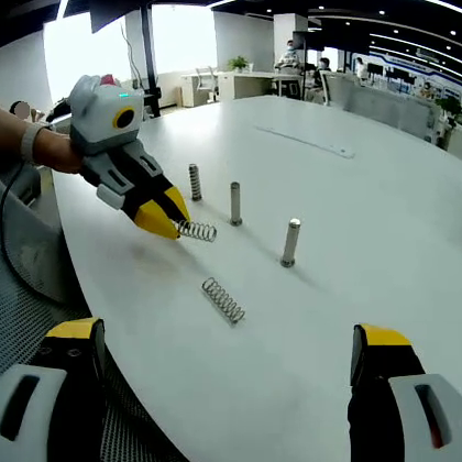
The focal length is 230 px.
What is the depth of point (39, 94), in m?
2.762
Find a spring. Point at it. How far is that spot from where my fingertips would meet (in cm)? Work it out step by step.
Where the fingertips would meet: pixel (228, 321), depth ≈ 12.5 cm
Spring: pixel (202, 231), depth ≈ 23.2 cm
Forward = object depth - fingertip depth = 23.2 - 12.5 = 10.7 cm
Right of the fingertips ≈ -2.3 cm
Down from the fingertips ≈ -4.6 cm
Total distance = √(forward² + right² + down²) = √(10.7² + (-2.3)² + (-4.6)²) = 11.9 cm
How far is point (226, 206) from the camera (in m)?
0.351
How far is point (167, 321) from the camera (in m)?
0.204
